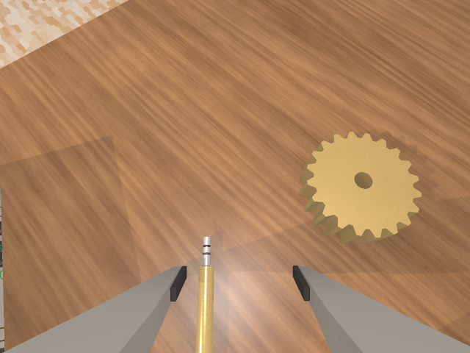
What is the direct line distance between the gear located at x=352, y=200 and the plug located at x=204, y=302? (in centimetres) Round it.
8 cm
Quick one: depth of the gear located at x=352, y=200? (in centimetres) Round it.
13 cm
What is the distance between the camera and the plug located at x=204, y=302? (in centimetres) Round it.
12 cm
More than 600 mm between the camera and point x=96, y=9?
yes
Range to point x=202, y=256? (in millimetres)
132 mm
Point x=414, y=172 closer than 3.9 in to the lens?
no
